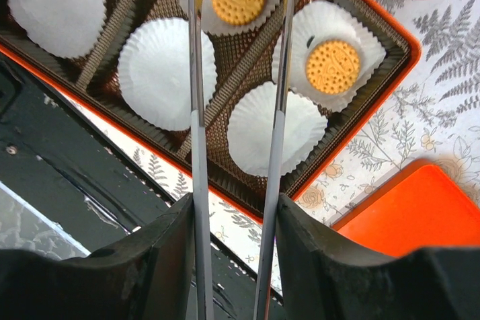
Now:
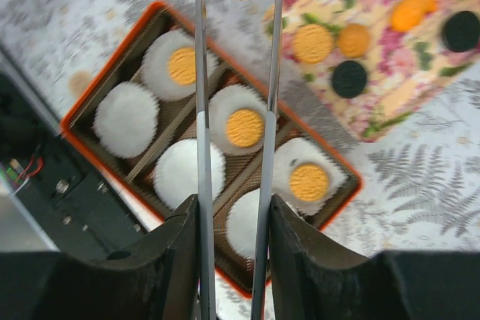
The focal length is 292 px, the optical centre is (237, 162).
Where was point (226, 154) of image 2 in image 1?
[214, 38]
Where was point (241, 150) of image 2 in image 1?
[235, 28]
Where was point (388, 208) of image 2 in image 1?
[435, 94]
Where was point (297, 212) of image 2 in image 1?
[319, 110]
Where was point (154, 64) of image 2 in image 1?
out of view
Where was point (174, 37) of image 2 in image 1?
out of view
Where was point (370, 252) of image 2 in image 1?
[408, 153]
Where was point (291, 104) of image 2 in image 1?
out of view
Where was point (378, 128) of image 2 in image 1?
out of view
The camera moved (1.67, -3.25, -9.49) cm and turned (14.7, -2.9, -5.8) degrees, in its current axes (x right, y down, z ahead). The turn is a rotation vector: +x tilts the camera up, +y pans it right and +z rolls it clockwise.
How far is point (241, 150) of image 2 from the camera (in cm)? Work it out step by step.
Same point in image 1: (235, 28)
Lens distortion: small
Without the rotation = (235, 28) rotated by (-14.7, 2.9, 5.8) degrees = (258, 112)
Shift in y = 112 - 150 = -38 px
Pixels from centre = 112 - 162 = -50 px
Depth = (focal length · move down - pixels from centre · move ahead) / shift = (292 · (-3.25) - (-50) · (-9.49)) / (-38) = (-949 - 474.5) / (-38) = -1423.5 / (-38) = 37.5 cm
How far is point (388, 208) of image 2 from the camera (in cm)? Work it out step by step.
Same point in image 1: (435, 94)
Lens distortion: small
Without the rotation = (435, 94) rotated by (-14.7, 2.9, 5.8) degrees = (456, 190)
Shift in x = 456 - 388 = 68 px
Pixels from centre = 456 - 237 = 219 px
Depth = (focal length · move right - pixels from centre · move ahead) / shift = (292 · 1.67 - 219 · (-9.49)) / 68 = (487.64 - (-2078.31)) / 68 = 2565.95 / 68 = 37.7 cm
